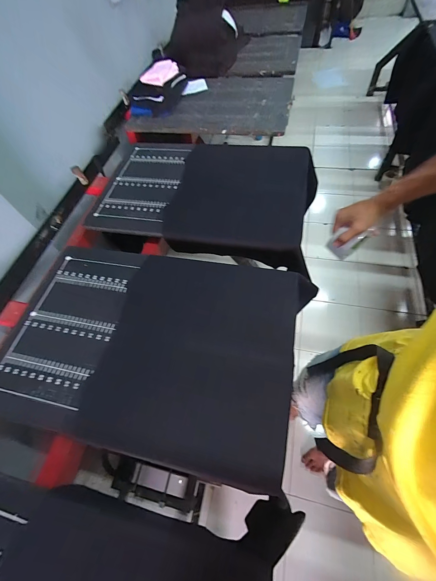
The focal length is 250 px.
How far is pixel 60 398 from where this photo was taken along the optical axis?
0.471 m

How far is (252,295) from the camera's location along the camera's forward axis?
22.75 inches

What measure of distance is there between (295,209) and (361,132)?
5.485ft

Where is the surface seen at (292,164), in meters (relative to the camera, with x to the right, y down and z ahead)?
(0.243, -0.411, 0.824)

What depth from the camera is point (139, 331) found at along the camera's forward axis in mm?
532

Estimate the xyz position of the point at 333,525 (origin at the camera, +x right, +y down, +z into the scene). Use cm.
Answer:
(42.1, 86.0, 92.9)

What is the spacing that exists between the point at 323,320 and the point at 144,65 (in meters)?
1.412

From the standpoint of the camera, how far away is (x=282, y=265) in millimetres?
674

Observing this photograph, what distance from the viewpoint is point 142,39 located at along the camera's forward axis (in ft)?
3.446

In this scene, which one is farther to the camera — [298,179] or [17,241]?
[298,179]

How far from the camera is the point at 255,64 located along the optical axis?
112.4 cm

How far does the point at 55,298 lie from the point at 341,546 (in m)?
1.245

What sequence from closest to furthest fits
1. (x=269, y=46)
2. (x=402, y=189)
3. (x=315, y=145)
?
(x=402, y=189), (x=269, y=46), (x=315, y=145)

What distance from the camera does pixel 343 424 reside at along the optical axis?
1.324ft

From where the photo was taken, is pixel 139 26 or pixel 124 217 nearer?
pixel 124 217

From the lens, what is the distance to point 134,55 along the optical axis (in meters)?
1.031

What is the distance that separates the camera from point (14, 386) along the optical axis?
49.2 centimetres

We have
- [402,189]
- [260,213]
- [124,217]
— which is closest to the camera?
[402,189]

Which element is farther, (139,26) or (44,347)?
(139,26)

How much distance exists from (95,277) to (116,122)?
833 mm

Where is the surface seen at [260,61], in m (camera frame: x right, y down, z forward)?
(0.192, -1.029, 1.137)

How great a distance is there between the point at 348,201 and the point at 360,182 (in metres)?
0.130

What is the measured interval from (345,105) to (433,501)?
107.77 inches
